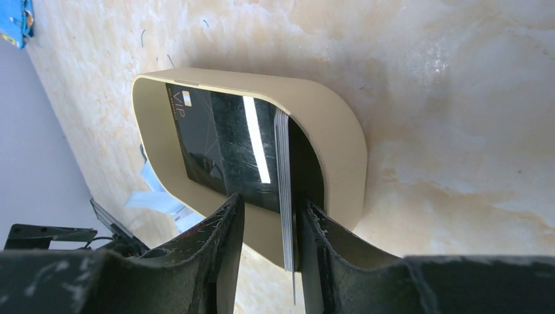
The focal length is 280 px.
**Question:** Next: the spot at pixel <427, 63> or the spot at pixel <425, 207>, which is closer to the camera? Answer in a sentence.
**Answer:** For the spot at pixel <427, 63> versus the spot at pixel <425, 207>, closer to the camera is the spot at pixel <427, 63>.

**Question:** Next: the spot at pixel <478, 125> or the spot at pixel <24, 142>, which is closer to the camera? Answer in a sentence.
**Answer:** For the spot at pixel <478, 125> versus the spot at pixel <24, 142>, closer to the camera is the spot at pixel <478, 125>.

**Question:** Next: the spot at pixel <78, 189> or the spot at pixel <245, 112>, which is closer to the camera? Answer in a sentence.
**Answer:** For the spot at pixel <78, 189> versus the spot at pixel <245, 112>, closer to the camera is the spot at pixel <245, 112>.

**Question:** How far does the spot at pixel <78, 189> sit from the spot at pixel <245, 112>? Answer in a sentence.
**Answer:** The distance separating the spot at pixel <245, 112> and the spot at pixel <78, 189> is roughly 0.92 m.

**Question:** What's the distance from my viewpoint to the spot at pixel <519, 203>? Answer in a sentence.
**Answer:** The camera sees the spot at pixel <519, 203> at a depth of 0.11 m.

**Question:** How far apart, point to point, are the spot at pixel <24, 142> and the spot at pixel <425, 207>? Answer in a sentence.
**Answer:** Going straight from the spot at pixel <24, 142> to the spot at pixel <425, 207> covers 0.98 m.

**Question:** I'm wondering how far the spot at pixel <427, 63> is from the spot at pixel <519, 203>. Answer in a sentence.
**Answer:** The spot at pixel <427, 63> lies at a distance from the spot at pixel <519, 203> of about 0.07 m.

